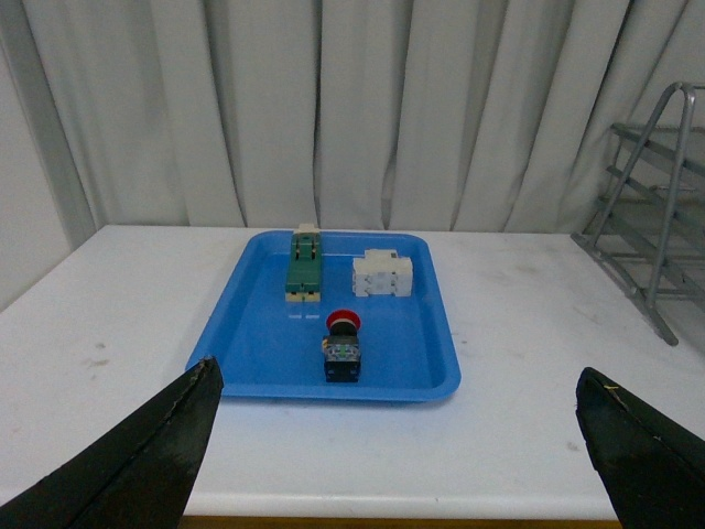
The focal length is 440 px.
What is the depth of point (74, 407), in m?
0.428
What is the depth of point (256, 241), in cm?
66.1
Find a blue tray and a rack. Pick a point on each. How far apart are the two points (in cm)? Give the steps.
Blue tray: pixel (262, 338), depth: about 51.7 cm
Rack: pixel (669, 151), depth: about 54.0 cm
Gap in the image plane: about 54.8 cm
Depth gap = 54.0 - 51.7 = 2.3 cm
Straight-line distance = sqrt(gap in the image plane^2 + depth gap^2) = sqrt(54.8^2 + 2.3^2) = 54.8 cm
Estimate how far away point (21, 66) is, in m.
0.579
